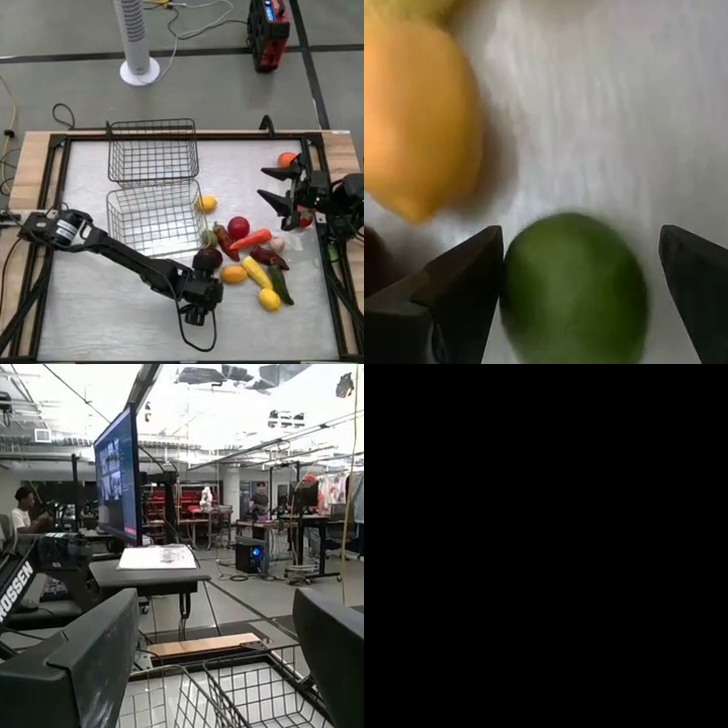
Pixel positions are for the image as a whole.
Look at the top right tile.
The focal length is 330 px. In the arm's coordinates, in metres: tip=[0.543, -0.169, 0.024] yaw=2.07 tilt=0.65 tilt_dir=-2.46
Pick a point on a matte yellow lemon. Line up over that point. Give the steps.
Matte yellow lemon: pixel (407, 121)
Where the gripper would land: (584, 247)
Error right in the image ≈ -0.049 m
Error up in the image ≈ 0.033 m
Image right, in the arm's axes = (cos(yaw), sin(yaw)) = (cos(2.07), sin(2.07)) = (-0.479, 0.878)
Image up, in the arm's axes = (-sin(yaw), cos(yaw)) = (-0.878, -0.479)
Move = error right · image right + error up · image up = -0.049 · (-0.479, 0.878) + 0.033 · (-0.878, -0.479) = (-0.006, -0.059) m
New position = tip + move = (0.543, -0.169) + (-0.006, -0.059) = (0.537, -0.228) m
Distance to move = √((-0.006)² + (-0.059)²) = 0.059 m
Lined up before moving (within 0.02 m)? 0.059 ≥ 0.02, so no
